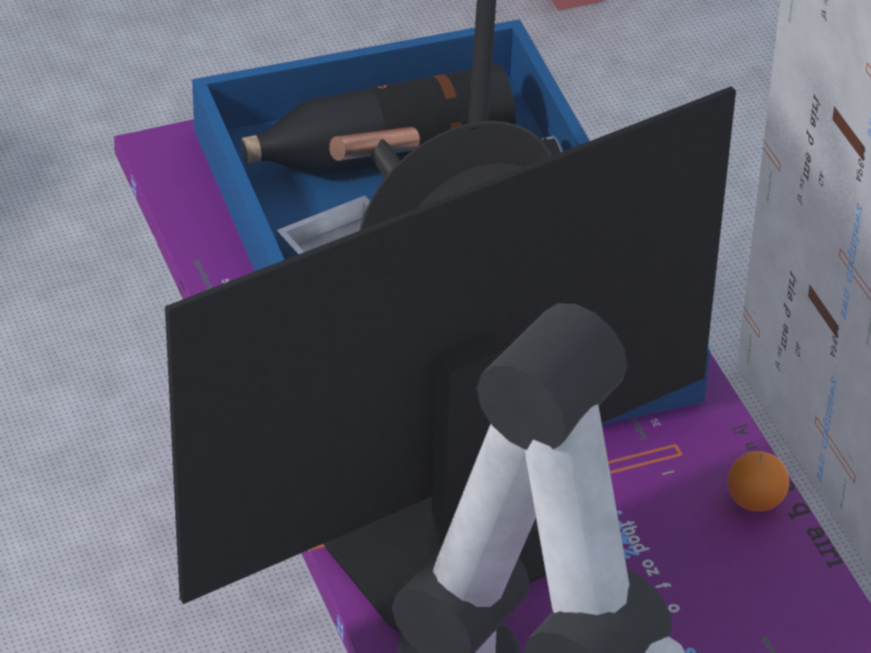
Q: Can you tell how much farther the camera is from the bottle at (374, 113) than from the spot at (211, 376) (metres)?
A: approx. 0.74 metres
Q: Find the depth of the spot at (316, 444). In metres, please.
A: approx. 2.93 metres
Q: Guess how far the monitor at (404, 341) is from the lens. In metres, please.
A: approx. 2.91 metres
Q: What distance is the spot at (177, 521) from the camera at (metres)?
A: approx. 2.89 metres
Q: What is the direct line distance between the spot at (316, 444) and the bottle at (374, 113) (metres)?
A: approx. 0.70 metres
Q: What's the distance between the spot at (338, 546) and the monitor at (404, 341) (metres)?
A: approx. 0.31 metres
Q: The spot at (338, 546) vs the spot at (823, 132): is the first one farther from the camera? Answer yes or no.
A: no
